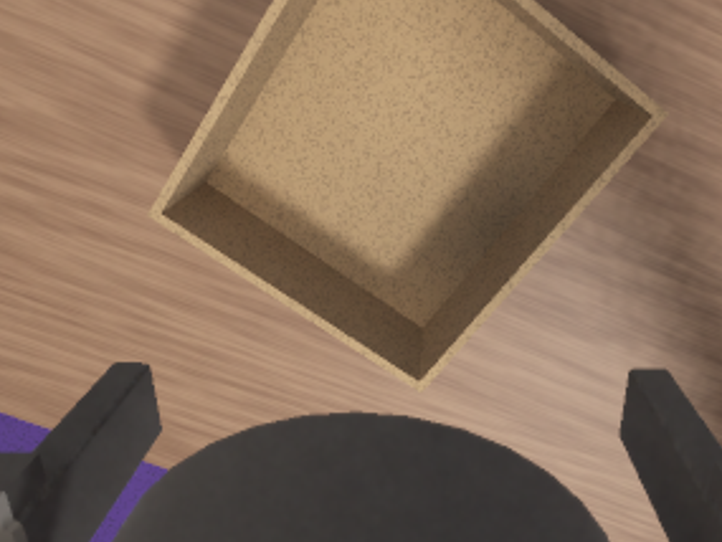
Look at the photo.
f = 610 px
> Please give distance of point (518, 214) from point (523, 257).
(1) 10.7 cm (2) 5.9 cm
(2) 5.9 cm
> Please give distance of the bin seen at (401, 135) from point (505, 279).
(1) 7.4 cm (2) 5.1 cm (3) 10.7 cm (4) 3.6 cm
(3) 10.7 cm
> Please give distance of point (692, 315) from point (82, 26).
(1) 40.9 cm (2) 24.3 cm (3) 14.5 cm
(1) 40.9 cm
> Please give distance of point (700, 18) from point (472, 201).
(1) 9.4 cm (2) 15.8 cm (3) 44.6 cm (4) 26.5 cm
(2) 15.8 cm
